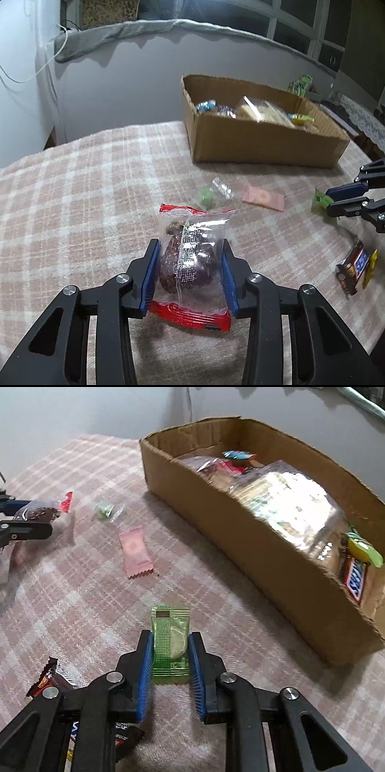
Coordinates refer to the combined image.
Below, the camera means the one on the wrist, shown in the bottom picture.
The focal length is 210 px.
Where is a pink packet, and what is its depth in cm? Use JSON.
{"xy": [136, 553], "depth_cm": 16.9}
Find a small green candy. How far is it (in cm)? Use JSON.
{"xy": [104, 510], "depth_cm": 20.5}
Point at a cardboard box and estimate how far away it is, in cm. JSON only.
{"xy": [269, 560], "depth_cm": 11.6}
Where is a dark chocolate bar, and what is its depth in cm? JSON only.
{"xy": [55, 679], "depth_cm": 10.6}
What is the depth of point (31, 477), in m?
0.280
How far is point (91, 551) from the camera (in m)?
0.180
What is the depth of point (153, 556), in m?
0.172
